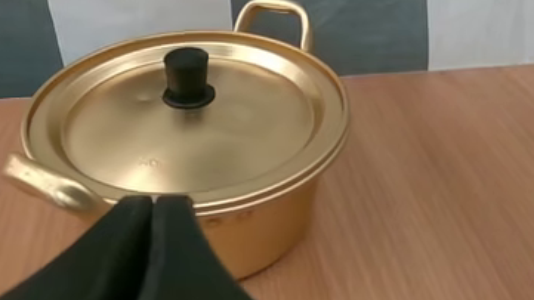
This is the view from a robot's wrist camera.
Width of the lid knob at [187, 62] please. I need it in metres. 0.021 metres
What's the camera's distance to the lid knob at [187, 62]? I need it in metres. 0.303 metres
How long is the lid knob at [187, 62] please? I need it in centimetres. 3.3 centimetres
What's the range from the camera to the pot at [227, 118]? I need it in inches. 11.7 inches
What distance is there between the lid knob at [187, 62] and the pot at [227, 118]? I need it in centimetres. 3.6 centimetres
